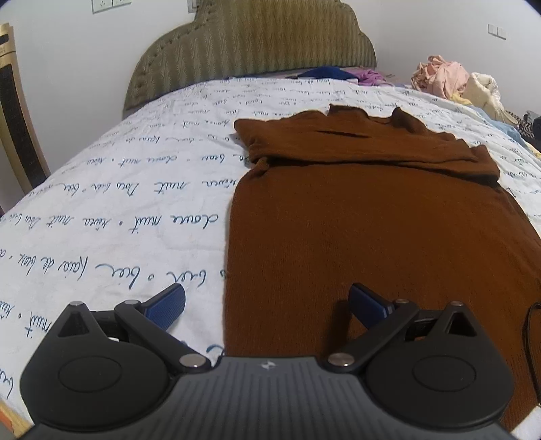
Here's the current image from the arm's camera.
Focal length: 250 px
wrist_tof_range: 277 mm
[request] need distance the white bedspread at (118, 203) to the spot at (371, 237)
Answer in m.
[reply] ~0.272 metres.
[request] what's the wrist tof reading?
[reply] 277 mm
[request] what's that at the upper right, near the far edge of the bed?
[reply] It's a crumpled piece of pink fabric.
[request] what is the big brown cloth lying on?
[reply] The brown cloth is lying on the bed, on top of the patterned white bedspread.
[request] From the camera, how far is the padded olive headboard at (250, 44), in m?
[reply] ~1.074 metres.
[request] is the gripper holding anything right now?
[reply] No object visibly gripped
